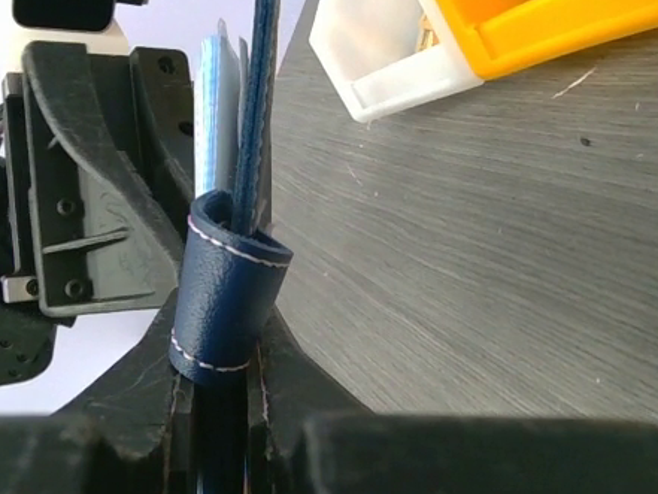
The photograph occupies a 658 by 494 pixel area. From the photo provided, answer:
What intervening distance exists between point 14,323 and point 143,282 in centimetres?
15.8

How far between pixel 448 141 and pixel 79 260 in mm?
256

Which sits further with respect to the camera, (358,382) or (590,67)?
(358,382)

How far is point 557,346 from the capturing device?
29.7 centimetres

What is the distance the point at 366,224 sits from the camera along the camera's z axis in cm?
45.8

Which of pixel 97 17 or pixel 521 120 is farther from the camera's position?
pixel 521 120

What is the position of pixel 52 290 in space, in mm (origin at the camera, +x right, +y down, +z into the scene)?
(-96, 15, 214)

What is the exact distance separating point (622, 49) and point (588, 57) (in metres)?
0.019

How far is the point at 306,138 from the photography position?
1.927 feet

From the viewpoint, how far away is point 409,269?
15.82 inches

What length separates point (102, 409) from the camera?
74mm

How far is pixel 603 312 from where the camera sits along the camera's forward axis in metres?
0.283

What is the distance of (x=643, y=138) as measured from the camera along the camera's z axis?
29.1cm

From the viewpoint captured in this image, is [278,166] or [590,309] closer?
[590,309]

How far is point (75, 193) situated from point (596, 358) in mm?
217

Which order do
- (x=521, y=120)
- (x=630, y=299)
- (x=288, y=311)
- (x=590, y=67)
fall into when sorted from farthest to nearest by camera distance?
(x=288, y=311) → (x=521, y=120) → (x=590, y=67) → (x=630, y=299)

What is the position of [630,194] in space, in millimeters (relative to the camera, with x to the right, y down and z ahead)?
(125, -22, 290)

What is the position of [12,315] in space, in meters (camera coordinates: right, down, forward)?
(-0.159, 0.035, 0.307)

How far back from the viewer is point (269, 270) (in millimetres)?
89

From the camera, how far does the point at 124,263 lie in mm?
202

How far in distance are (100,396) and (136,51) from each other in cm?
19.0

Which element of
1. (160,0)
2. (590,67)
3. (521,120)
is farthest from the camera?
(160,0)

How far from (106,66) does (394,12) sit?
269mm
